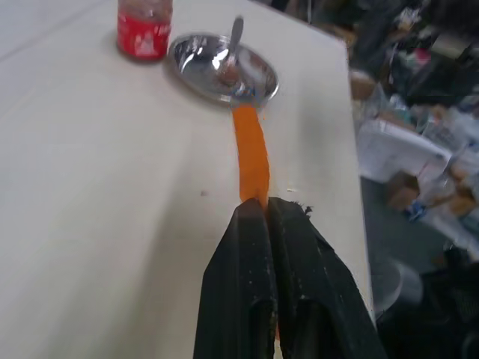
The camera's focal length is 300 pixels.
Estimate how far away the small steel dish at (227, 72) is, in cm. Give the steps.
Physical span ≈ 14.3 cm
Edges: (172, 42), (272, 97)
Span in pixels = √((272 - 172)² + (97 - 42)²) = 114 px
Depth = focal length × physical span / span in pixels = 300 × 14.3 / 114 = 37.6 cm
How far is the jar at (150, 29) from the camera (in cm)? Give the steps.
Physical span ≈ 5.8 cm
Edges: (118, 29), (170, 30)
Span in pixels = √((170 - 118)² + (30 - 29)²) = 52 px
Depth = focal length × physical span / span in pixels = 300 × 5.8 / 52 = 33.5 cm
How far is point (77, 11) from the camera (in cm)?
39.1
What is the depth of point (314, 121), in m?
0.404
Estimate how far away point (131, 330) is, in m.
0.179
